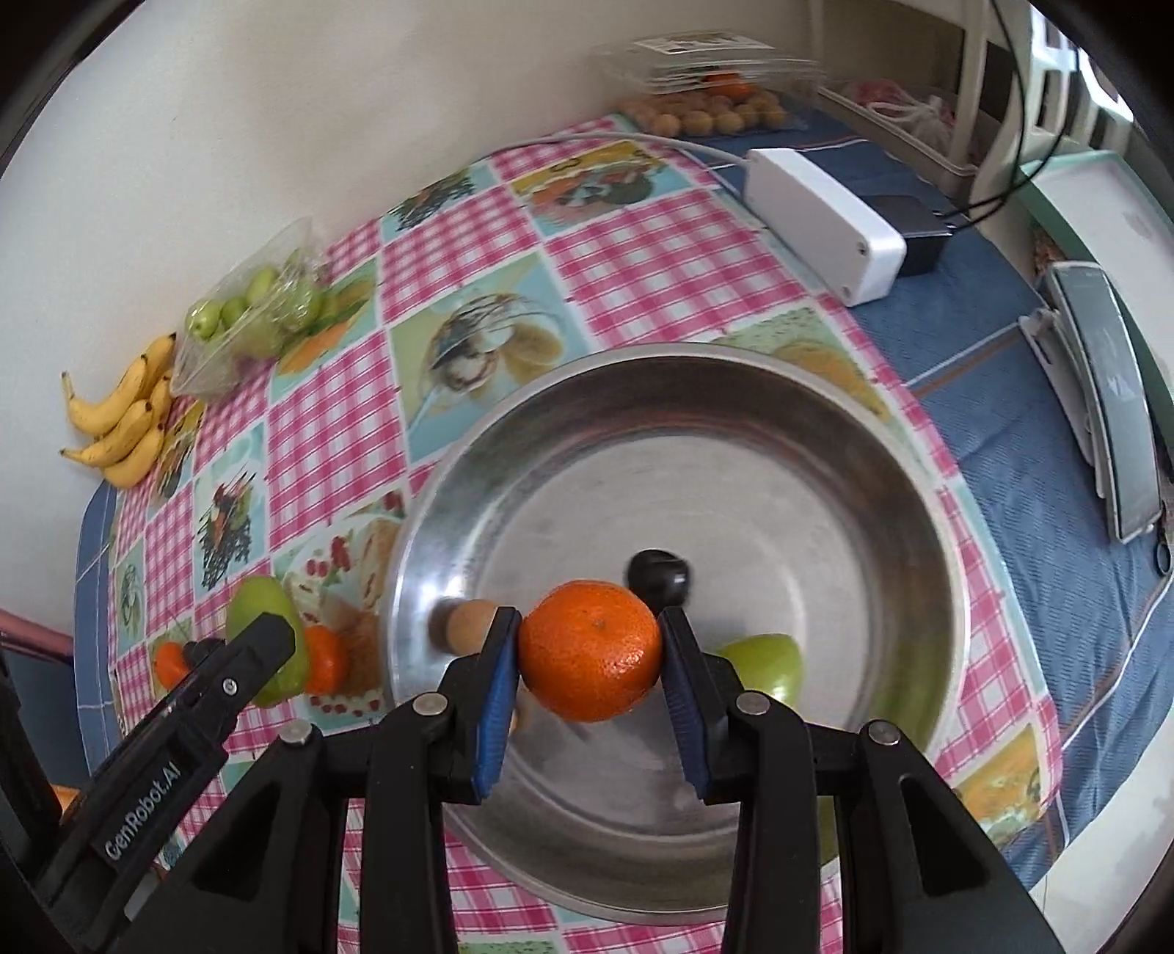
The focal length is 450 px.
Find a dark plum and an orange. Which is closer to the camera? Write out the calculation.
Dark plum: pixel (661, 577), depth ≈ 16.1 cm
Orange: pixel (590, 650), depth ≈ 10.0 cm
Comparison: 10.0 < 16.1
Closer: orange
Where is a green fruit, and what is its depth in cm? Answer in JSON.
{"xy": [767, 661], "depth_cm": 13.8}
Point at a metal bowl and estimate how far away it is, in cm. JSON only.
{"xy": [866, 469], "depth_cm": 15.5}
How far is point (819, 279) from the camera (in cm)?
21.2
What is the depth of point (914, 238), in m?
0.168
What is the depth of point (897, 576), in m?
0.148
